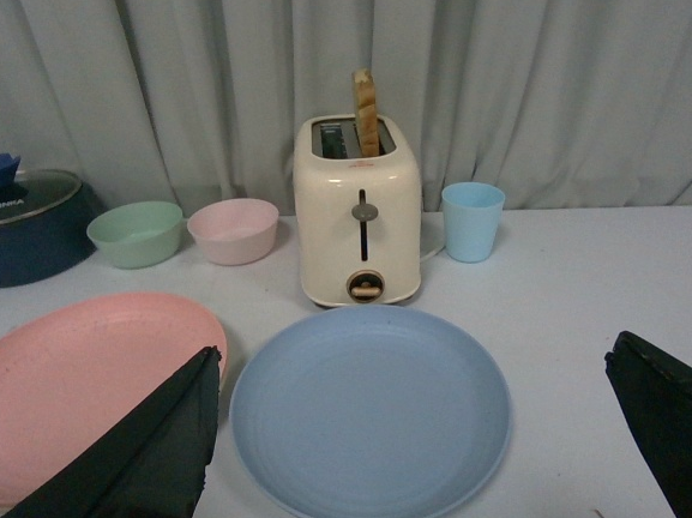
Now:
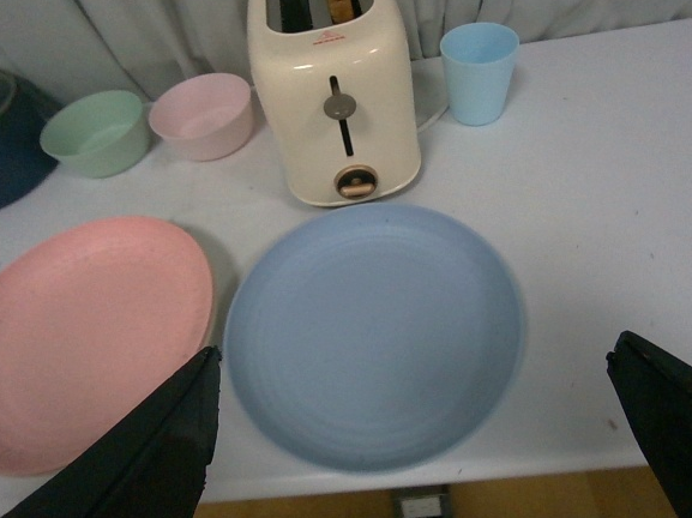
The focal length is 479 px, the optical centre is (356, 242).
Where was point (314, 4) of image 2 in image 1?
[348, 147]
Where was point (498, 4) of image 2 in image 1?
[487, 175]
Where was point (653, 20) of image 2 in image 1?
[610, 205]
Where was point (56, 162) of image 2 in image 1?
[93, 250]
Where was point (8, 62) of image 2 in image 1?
[79, 167]
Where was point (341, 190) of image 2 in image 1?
[351, 290]
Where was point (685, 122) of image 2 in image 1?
[642, 277]
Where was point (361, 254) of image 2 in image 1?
[363, 348]
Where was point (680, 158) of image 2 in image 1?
[641, 302]
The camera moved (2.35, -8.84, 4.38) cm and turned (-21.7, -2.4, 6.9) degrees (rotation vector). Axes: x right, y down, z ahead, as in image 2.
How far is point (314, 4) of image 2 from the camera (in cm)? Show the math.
Same point in image 1: (348, 147)
Lens distortion: small
Corrected for the turn = (348, 147) rotated by (21.7, 2.4, -6.9) degrees = (343, -67)
Parallax in y = -67 - 4 = -71 px
Pixels from centre = -67 - 242 = -309 px
Depth = (focal length * move down - pixels from centre * move ahead) / parallax = (479 * (-8.84) - (-309) * 4.38) / (-71) = (-4234.36 - (-1353.42)) / (-71) = -2880.94 / (-71) = 40.6 cm
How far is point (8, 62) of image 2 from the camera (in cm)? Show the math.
Same point in image 1: (79, 167)
Lens distortion: small
Corrected for the turn = (79, 167) rotated by (21.7, 2.4, -6.9) degrees = (53, 3)
Parallax in y = 3 - 62 = -59 px
Pixels from centre = 3 - 242 = -239 px
Depth = (focal length * move down - pixels from centre * move ahead) / parallax = (479 * (-8.84) - (-239) * 4.38) / (-59) = (-4234.36 - (-1046.82)) / (-59) = -3187.54 / (-59) = 54.0 cm
